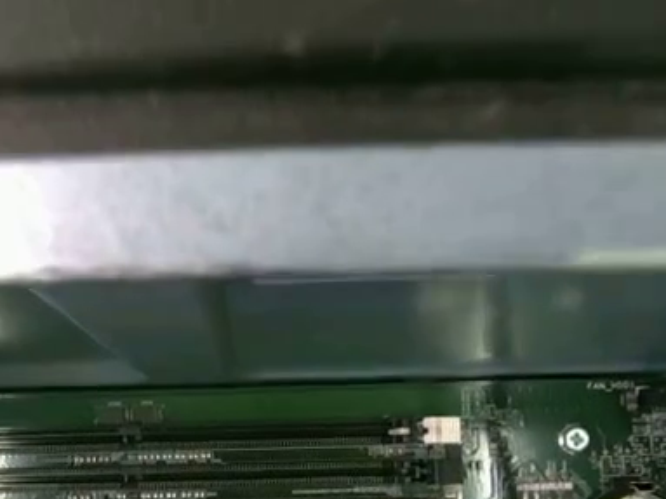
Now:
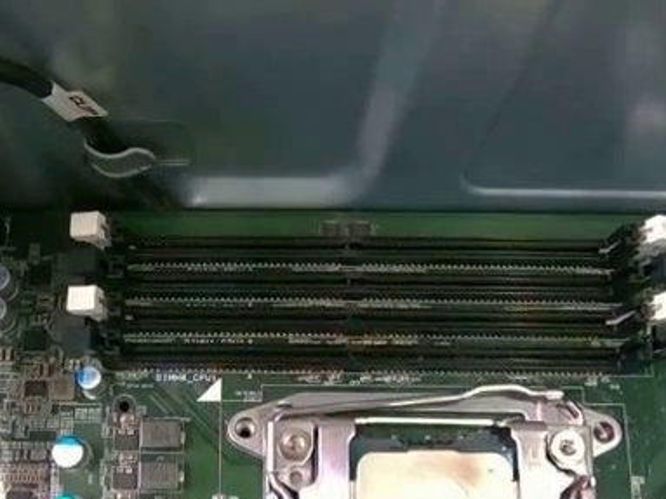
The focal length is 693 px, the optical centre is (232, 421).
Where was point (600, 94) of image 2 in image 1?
[332, 348]
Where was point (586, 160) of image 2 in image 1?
[358, 362]
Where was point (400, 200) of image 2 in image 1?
[184, 381]
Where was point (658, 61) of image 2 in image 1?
[374, 338]
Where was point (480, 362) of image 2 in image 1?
out of view
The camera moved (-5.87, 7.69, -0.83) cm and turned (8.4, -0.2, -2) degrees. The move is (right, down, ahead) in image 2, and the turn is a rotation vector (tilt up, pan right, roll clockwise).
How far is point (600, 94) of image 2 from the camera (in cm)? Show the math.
In image 1: (332, 348)
Lens distortion: small
Corrected for the turn = (332, 348) rotated by (-8.4, 0.2, 2) degrees = (335, 453)
Parallax in y = 453 − 94 = 359 px
Pixels from centre = 453 − 421 = 32 px
Depth = (focal length × move down − pixels from centre × move ahead) ÷ parallax = (693 × 7.69 − 32 × (-0.83)) ÷ 359 = (5329.17 − (-26.56)) ÷ 359 = 5355.73 ÷ 359 = 14.9 cm
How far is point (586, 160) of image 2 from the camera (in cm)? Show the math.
In image 1: (358, 362)
Lens distortion: small
Corrected for the turn = (358, 362) rotated by (-8.4, 0.2, 2) degrees = (361, 468)
Parallax in y = 468 − 160 = 308 px
Pixels from centre = 468 − 421 = 47 px
Depth = (focal length × move down − pixels from centre × move ahead) ÷ parallax = (693 × 7.69 − 47 × (-0.83)) ÷ 308 = (5329.17 − (-39.01)) ÷ 308 = 5368.18 ÷ 308 = 17.4 cm
